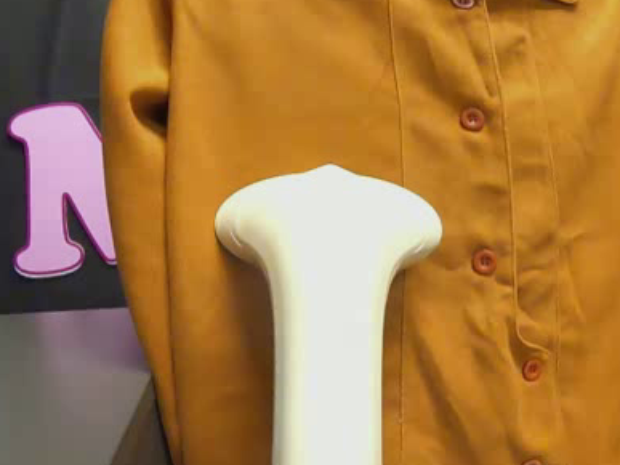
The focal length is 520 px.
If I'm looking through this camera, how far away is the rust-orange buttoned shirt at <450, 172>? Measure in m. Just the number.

0.314

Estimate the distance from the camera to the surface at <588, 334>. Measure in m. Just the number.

0.321

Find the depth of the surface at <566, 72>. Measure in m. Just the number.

0.326

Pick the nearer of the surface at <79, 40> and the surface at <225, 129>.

surface at <225, 129>

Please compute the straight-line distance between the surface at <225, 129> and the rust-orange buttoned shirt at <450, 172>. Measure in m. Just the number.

0.137

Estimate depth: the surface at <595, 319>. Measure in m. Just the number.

0.322

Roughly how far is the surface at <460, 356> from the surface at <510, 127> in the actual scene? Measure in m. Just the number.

0.171

